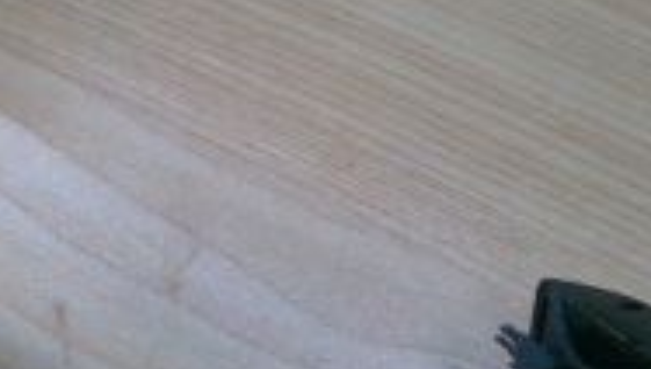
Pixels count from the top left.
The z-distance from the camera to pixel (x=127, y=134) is 13 cm.
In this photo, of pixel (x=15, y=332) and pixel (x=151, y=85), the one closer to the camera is pixel (x=15, y=332).
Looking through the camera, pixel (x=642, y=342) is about 8 cm away.
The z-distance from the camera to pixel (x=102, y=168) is 12 cm.
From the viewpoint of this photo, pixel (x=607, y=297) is 9 cm away.
